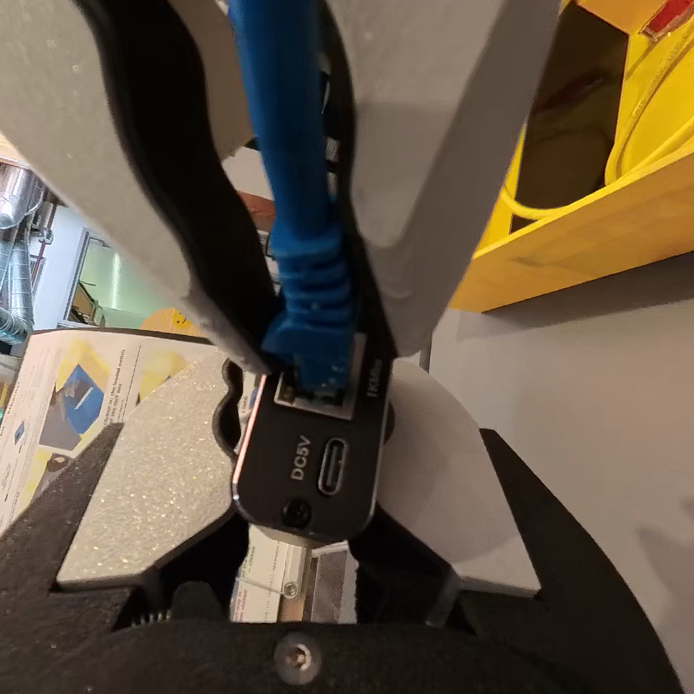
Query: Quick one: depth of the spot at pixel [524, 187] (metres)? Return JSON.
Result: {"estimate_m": 0.293}
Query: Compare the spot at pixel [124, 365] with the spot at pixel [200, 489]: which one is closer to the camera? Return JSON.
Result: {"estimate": "spot at pixel [200, 489]"}
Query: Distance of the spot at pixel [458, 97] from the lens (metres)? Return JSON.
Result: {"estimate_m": 0.038}
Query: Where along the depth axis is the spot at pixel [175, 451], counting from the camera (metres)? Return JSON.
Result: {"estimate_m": 0.079}
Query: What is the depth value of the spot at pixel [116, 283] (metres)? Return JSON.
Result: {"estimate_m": 4.212}
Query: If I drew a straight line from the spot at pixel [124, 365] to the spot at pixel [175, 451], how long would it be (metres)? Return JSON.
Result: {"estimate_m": 0.408}
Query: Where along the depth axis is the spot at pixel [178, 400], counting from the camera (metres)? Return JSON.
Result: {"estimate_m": 0.094}
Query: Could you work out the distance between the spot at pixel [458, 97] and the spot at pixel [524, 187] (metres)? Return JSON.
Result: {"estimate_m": 0.288}
